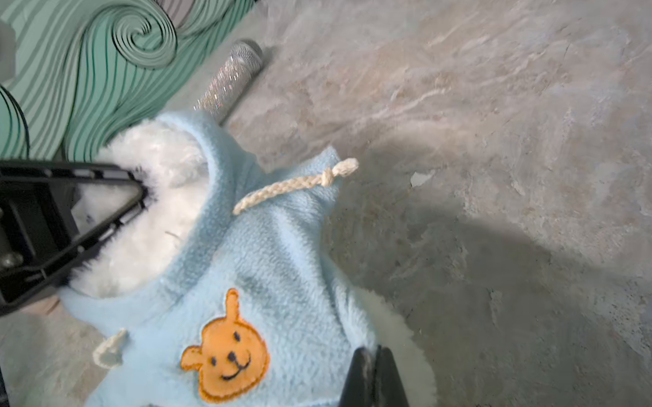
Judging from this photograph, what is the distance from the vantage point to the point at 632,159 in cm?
19.0

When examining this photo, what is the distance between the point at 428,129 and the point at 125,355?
0.278 metres

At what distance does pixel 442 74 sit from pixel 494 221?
18.2 centimetres

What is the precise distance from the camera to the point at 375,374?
0.080 metres

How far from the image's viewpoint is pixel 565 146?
219mm

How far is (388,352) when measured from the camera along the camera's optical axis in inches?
3.47

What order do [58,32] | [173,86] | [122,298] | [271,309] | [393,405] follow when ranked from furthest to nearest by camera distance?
[173,86]
[58,32]
[122,298]
[271,309]
[393,405]

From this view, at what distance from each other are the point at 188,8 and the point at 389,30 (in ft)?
1.522

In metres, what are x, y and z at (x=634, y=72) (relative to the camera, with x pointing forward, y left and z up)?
(0.217, -0.267, 0.107)

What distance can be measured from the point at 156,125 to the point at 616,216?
29.3 centimetres

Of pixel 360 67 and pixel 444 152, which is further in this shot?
pixel 360 67

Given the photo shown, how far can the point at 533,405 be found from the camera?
16.4 centimetres

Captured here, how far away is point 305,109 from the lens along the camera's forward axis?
41.2cm

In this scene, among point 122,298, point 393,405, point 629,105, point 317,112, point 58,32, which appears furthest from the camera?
point 58,32

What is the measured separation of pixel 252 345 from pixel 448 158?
22.6cm

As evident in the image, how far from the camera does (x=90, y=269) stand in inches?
6.47

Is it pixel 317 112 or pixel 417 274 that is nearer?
pixel 417 274

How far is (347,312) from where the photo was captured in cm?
11.1

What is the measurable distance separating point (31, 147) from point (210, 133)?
586mm

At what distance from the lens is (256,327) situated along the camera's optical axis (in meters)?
0.119

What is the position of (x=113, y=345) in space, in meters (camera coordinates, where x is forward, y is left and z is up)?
(0.150, 0.091, -0.058)

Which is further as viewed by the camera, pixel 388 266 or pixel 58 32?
pixel 58 32

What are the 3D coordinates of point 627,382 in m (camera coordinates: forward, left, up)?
(0.146, -0.169, -0.095)
